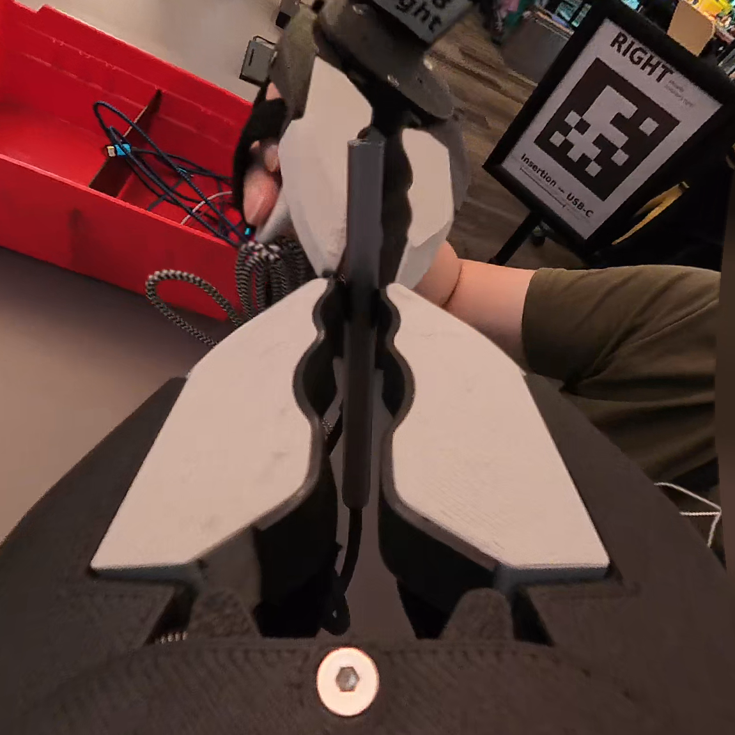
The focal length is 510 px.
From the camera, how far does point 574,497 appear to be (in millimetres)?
74

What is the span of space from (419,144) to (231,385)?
0.15 meters

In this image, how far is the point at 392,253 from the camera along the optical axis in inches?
6.66

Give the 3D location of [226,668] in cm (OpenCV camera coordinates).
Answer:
(-1.4, 2.9, 5.4)

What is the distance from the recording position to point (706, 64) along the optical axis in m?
0.64

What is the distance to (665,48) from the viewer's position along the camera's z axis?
659mm

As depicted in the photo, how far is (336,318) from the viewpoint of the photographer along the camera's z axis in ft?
0.41

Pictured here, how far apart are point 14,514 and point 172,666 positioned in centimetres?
33.6

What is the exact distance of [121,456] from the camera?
0.263 ft

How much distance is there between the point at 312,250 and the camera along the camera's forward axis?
0.515ft

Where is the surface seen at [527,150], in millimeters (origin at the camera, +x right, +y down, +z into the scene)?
(270, -370, 842)

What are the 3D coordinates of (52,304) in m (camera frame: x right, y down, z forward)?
(-0.249, -0.052, 0.401)

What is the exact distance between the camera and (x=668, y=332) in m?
0.40

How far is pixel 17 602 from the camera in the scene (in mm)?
63

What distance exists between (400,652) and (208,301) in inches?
16.71
